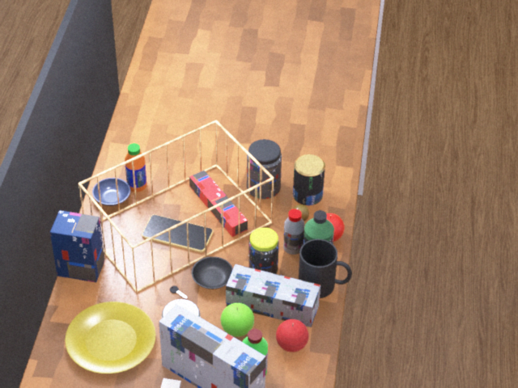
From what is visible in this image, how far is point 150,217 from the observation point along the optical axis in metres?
2.838

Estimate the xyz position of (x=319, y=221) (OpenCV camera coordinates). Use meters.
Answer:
(0.135, 0.061, 2.654)

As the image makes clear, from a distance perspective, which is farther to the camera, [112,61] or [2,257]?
[112,61]

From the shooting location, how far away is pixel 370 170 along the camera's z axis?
4.170 m

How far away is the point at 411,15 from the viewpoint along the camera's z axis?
479.7 cm

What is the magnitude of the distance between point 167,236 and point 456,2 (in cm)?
247.3

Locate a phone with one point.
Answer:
(177, 233)

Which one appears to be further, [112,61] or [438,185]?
[438,185]

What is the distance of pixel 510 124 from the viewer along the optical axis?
171.21 inches

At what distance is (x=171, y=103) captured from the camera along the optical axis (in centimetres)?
313.5

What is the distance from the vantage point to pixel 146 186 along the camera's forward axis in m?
2.916

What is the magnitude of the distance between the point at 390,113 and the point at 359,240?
2.136 ft

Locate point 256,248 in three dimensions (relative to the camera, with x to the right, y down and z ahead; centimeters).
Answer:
(-0.5, 12.2, 264.3)

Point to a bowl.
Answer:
[111, 191]

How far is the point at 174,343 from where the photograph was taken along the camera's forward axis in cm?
245.0

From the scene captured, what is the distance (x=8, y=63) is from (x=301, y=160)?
2.062 m

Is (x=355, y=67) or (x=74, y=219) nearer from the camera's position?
(x=74, y=219)

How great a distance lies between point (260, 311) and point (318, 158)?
0.428 metres

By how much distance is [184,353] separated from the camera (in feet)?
8.044
